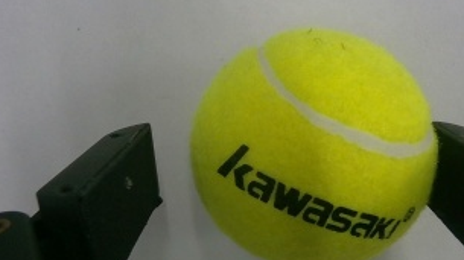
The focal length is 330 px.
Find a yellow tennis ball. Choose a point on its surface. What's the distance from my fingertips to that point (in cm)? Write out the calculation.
Where the fingertips would meet: pixel (291, 166), depth ≈ 11.2 cm
Yellow tennis ball: pixel (314, 139), depth ≈ 6.4 cm
Ahead = object depth − fingertip depth = 6.4 − 11.2 = -4.8 cm
Right of the fingertips ≈ 0.0 cm
Down from the fingertips ≈ -0.8 cm
Total distance = √(ahead² + right² + down²) = √((-4.8)² + 0.0² + (-0.8)²) = 4.9 cm
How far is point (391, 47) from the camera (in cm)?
13.1
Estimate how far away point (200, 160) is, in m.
0.07
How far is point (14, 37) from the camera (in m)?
0.13
